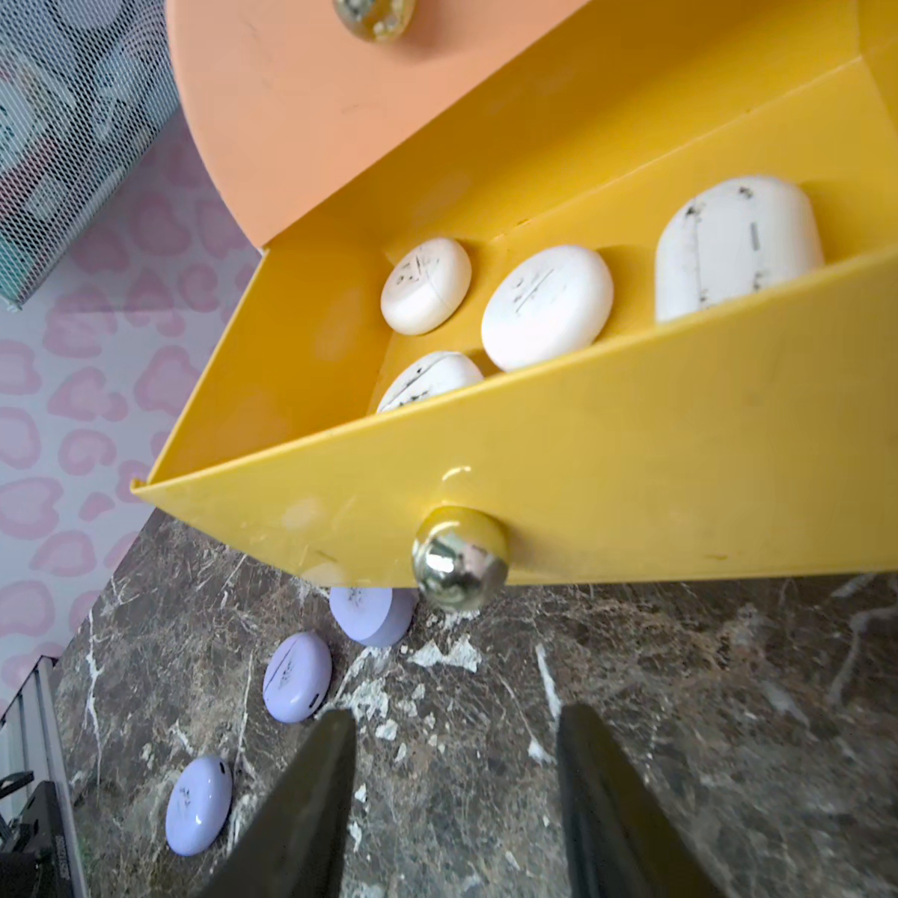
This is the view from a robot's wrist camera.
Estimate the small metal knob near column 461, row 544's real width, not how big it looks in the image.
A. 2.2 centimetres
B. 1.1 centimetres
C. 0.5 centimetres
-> A
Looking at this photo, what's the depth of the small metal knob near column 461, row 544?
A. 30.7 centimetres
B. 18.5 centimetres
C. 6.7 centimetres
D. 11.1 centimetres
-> D
